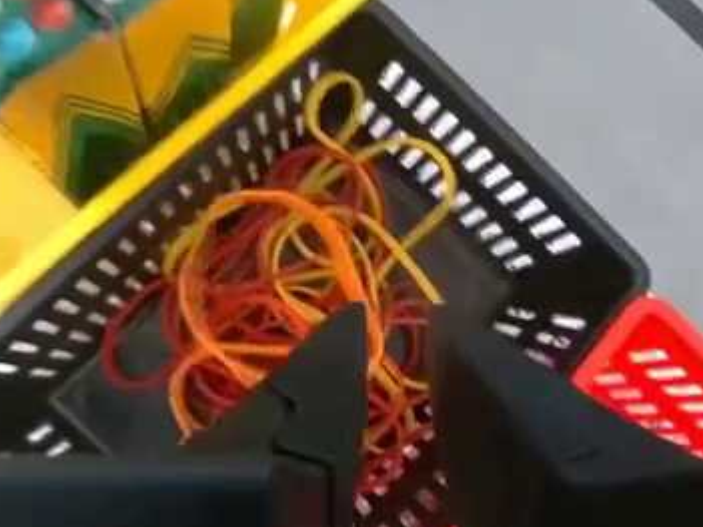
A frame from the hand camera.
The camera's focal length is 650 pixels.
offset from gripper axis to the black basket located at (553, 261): 2.0 in to the right / 1.0 in down
